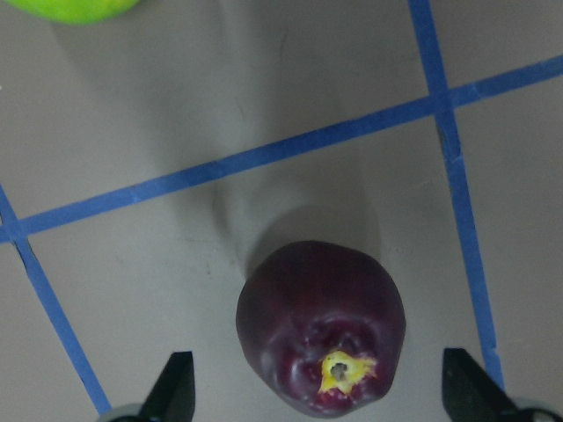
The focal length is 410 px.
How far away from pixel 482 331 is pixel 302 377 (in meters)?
0.14

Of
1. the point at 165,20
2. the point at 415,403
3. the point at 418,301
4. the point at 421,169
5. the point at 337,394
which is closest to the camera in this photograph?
the point at 337,394

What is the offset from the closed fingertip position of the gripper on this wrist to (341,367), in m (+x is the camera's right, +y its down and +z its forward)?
(0.011, 0.006, 0.008)

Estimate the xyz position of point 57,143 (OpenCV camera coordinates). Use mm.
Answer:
(-117, -36, 211)

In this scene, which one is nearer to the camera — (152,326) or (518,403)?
(152,326)

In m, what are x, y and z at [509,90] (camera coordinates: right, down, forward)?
(0.116, -0.062, 0.208)

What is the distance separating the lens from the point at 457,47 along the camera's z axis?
0.20 metres

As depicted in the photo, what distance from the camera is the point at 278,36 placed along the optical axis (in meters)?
0.20

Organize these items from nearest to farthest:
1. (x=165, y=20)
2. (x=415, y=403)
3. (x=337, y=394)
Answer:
(x=337, y=394), (x=165, y=20), (x=415, y=403)

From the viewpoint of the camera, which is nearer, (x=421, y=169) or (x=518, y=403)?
(x=421, y=169)

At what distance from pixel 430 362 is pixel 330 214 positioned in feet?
0.38

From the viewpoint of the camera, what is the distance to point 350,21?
19.9 centimetres

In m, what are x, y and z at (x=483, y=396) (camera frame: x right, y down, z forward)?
(0.056, 0.051, 0.114)

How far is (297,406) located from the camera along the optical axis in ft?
0.57

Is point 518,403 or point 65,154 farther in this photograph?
point 518,403

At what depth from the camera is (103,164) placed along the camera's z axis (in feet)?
0.70

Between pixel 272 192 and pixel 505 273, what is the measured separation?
0.471ft

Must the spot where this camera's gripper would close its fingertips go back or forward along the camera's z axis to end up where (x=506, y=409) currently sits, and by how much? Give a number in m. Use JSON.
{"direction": "back", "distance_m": 0.051}

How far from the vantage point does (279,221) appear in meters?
0.23

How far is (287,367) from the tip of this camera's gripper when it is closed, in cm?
1.5

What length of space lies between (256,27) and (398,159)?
99mm

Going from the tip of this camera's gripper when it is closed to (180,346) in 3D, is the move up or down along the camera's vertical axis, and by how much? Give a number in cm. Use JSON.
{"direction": "down", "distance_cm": 2.3}

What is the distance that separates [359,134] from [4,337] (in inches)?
9.31

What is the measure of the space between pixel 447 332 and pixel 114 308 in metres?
0.20

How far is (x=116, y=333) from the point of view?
0.793ft

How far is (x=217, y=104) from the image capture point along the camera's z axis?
20.8 centimetres

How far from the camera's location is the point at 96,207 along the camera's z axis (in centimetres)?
22.1
